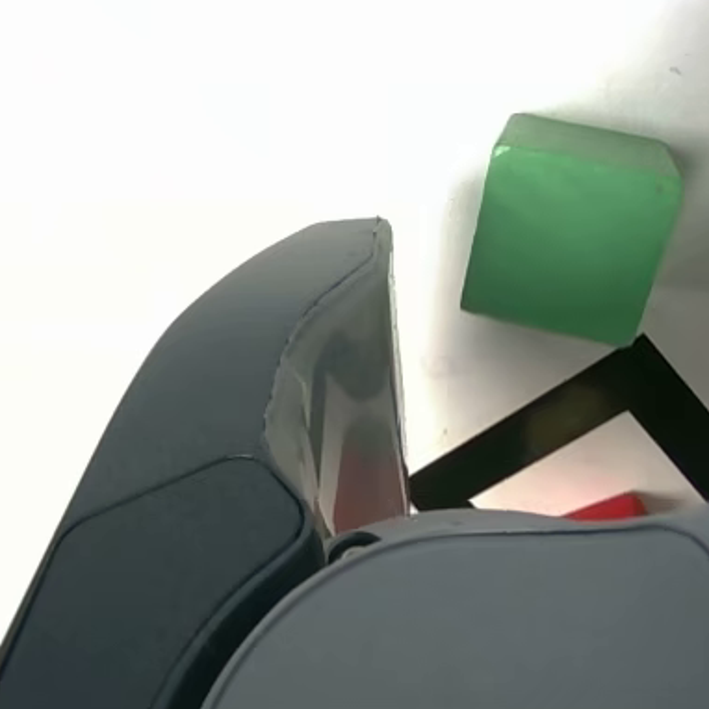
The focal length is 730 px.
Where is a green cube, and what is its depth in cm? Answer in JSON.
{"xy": [580, 208], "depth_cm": 15.2}
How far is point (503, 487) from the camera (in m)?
0.233
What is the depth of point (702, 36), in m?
0.168
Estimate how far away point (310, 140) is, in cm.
20.2
